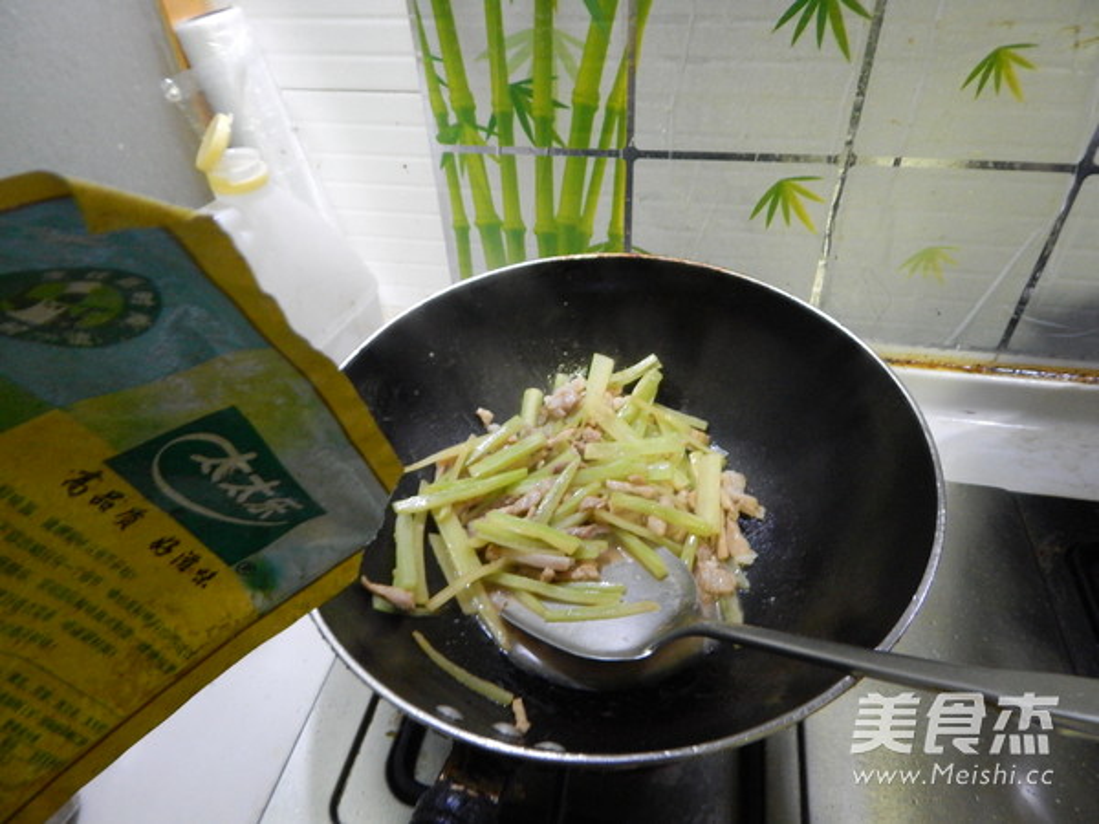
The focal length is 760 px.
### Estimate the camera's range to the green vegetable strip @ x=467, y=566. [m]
Roughly 0.366 m

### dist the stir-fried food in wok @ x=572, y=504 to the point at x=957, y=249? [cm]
Roughly 26.1 cm

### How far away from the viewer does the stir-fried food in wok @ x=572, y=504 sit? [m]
Roughly 0.388 m

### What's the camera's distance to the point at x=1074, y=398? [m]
Roughly 0.456 m

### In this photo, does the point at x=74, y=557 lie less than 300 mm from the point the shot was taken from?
Yes

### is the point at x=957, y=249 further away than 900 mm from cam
No

